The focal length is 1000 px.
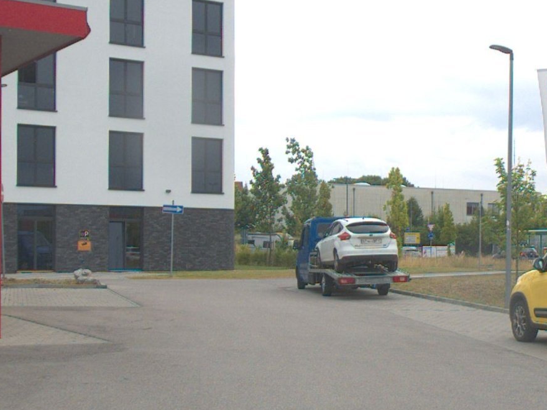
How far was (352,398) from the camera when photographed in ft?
30.3

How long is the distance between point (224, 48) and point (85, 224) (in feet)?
35.6

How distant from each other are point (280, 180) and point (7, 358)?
48.1 metres

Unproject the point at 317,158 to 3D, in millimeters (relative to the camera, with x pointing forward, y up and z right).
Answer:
(53287, 2334, 2360)

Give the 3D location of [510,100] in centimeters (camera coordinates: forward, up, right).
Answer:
(2385, 239, 568)

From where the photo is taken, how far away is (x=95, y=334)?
49.5 ft

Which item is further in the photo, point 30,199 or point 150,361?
point 30,199

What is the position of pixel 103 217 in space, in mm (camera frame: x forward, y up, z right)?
(46268, -544, -7647)

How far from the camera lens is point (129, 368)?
11216 mm

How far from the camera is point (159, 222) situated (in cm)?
4765

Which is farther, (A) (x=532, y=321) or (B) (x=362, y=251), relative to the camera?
(B) (x=362, y=251)

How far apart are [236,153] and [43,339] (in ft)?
118

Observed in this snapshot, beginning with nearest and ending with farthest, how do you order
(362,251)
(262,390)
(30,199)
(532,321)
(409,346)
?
(262,390) → (409,346) → (532,321) → (362,251) → (30,199)

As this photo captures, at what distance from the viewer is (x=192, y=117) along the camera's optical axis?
4872 centimetres

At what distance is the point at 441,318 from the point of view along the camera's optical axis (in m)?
20.3

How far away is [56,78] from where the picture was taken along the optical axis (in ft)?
149

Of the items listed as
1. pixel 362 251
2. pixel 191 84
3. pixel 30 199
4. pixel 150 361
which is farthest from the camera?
pixel 191 84

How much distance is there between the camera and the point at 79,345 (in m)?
13.5

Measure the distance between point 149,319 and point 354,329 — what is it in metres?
3.81

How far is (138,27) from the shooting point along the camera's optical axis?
157ft

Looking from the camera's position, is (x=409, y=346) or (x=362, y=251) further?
(x=362, y=251)

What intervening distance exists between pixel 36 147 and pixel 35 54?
30.0m

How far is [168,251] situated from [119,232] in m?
2.49
